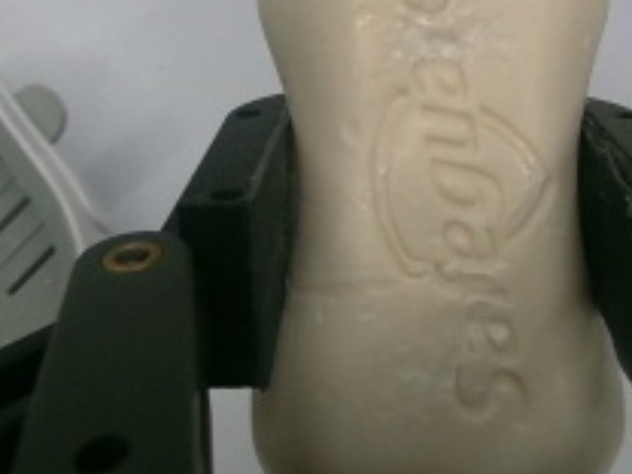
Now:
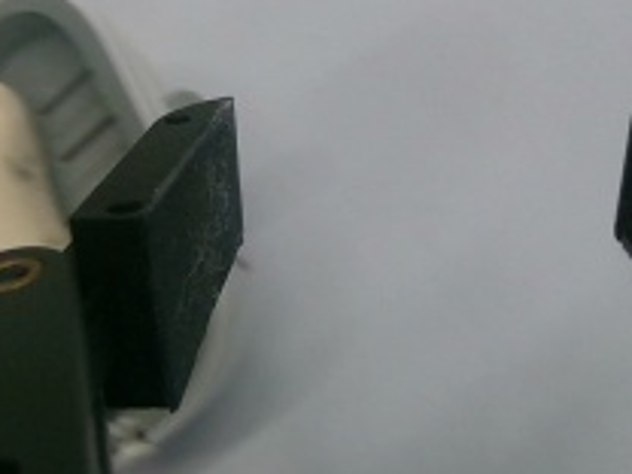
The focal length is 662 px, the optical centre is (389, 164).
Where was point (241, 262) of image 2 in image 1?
hidden
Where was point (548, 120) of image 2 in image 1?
hidden
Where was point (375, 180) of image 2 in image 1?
hidden
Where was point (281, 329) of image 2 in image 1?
hidden
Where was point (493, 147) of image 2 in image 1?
hidden
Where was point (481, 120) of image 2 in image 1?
hidden
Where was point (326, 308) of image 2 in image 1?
hidden
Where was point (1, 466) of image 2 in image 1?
on the gripper
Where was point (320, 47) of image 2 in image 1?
[179, 16]
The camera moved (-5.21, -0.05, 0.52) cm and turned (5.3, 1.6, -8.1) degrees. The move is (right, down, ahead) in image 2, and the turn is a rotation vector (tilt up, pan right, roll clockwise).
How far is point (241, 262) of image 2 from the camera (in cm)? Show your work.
Same point in image 1: hidden, so can't triangulate
Estimated depth ≈ 21.4 cm
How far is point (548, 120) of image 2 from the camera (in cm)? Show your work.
Same point in image 1: hidden, so can't triangulate
Estimated depth ≈ 23.5 cm
